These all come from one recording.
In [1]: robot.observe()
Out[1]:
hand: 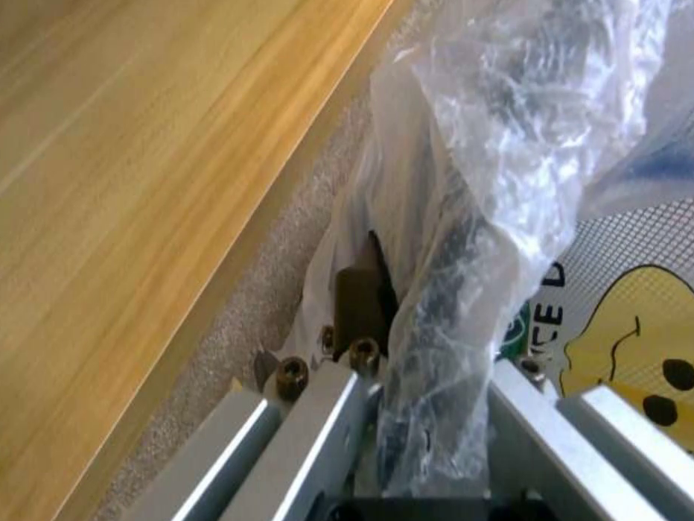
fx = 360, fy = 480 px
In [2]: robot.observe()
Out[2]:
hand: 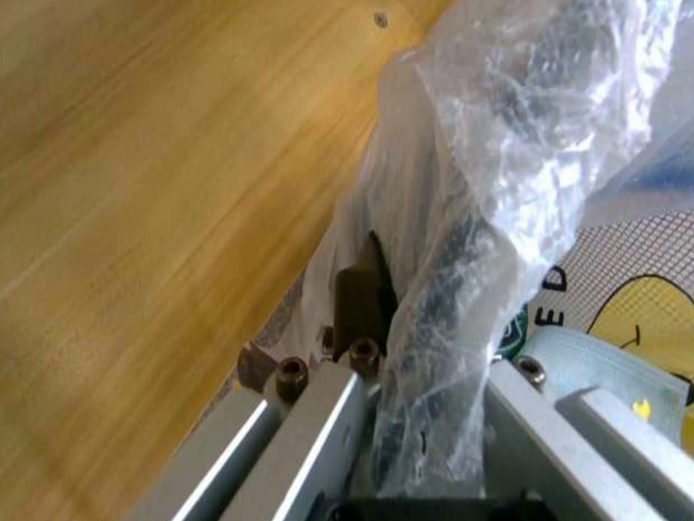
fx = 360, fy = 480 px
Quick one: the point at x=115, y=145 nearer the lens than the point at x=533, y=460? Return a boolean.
false
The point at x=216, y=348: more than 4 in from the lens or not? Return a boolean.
true
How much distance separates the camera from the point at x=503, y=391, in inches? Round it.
about 3 in
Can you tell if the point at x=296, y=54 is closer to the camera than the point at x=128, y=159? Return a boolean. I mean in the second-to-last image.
false
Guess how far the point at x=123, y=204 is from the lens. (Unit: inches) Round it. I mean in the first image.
about 9 in
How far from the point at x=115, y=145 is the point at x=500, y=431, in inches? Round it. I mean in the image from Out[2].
about 11 in
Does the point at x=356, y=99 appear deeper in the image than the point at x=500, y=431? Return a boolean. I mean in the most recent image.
true
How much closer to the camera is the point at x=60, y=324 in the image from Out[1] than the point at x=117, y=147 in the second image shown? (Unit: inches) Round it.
2 in
